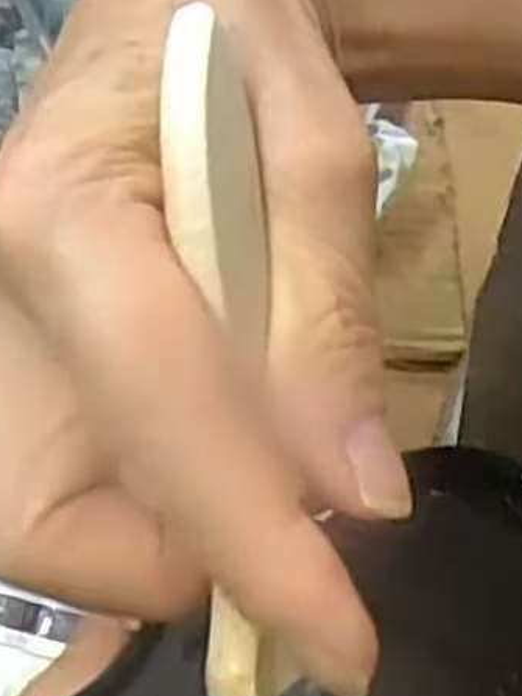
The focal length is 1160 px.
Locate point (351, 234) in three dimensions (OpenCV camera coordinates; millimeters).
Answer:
(14, -18, 184)

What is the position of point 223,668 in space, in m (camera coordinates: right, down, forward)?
(-0.006, 0.047, 0.175)

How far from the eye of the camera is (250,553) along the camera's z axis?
16.2 cm

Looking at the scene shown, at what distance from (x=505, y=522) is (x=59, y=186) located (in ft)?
0.632

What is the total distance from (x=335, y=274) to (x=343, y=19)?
77 millimetres

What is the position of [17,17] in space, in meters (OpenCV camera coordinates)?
(-0.099, -0.134, 0.459)

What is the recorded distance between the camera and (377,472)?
178 mm

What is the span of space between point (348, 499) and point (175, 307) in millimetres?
39

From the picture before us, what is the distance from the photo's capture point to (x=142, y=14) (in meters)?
0.191

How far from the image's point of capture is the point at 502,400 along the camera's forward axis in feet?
4.276

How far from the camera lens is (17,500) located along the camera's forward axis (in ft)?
0.579

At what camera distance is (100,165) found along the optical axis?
0.170 meters

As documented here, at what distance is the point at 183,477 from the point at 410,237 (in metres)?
0.284

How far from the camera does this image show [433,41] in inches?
10.02

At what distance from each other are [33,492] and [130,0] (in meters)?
0.085

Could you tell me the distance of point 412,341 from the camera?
0.409 meters

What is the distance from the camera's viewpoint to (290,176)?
182 millimetres
